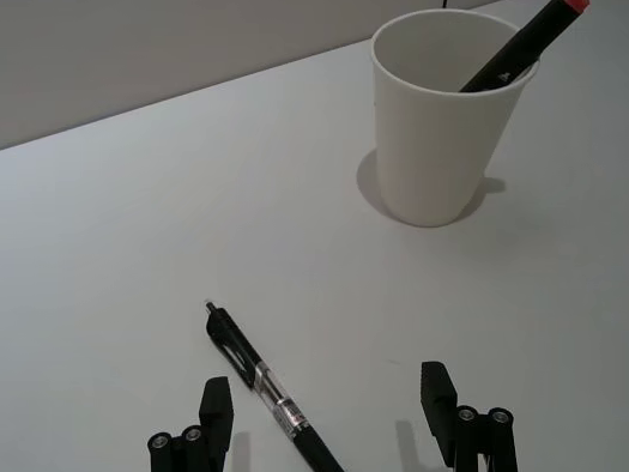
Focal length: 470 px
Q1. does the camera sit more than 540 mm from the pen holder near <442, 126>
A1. no

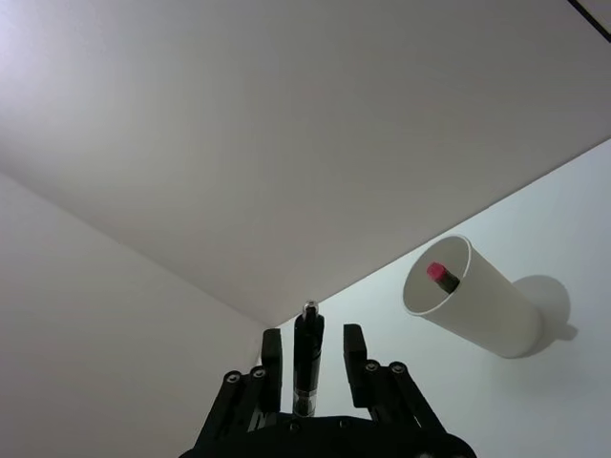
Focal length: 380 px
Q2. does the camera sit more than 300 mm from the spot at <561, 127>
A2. yes

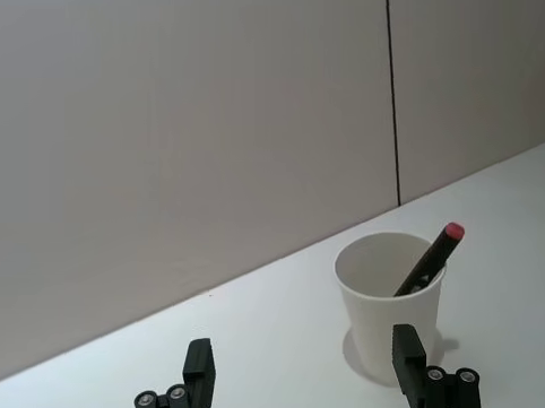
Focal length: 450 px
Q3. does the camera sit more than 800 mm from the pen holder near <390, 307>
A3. no

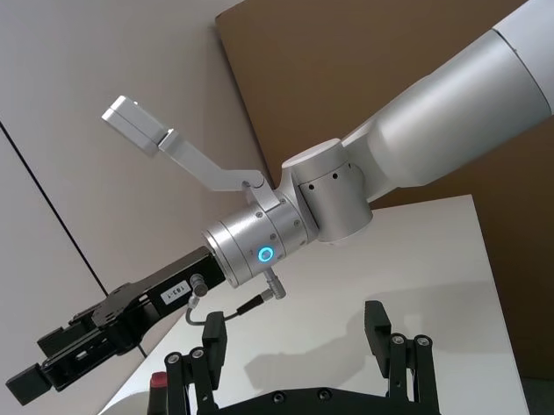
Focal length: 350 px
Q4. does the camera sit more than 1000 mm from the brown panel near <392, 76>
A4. no

